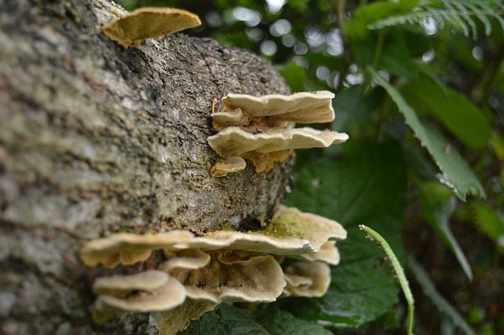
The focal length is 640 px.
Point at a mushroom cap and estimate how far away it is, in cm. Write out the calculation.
Pixel: (271, 141)
Edges: (208, 142), (346, 138)
Size in pixels = √((346 − 208)² + (142 − 138)²) = 138 px
Real size ≈ 5.4 cm
Depth = focal length × real size ÷ size in pixels = 640 × 5.4 ÷ 138 = 25.0 cm
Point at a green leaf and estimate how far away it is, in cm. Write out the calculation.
Pixel: (355, 206)
Edges: (347, 325), (361, 143)
Size in pixels = √((361 − 347)² + (325 − 143)²) = 183 px
Real size ≈ 9.7 cm
Depth = focal length × real size ÷ size in pixels = 640 × 9.7 ÷ 183 = 33.9 cm
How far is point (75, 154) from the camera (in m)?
0.206
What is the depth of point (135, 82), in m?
0.227
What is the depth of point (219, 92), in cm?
26.3
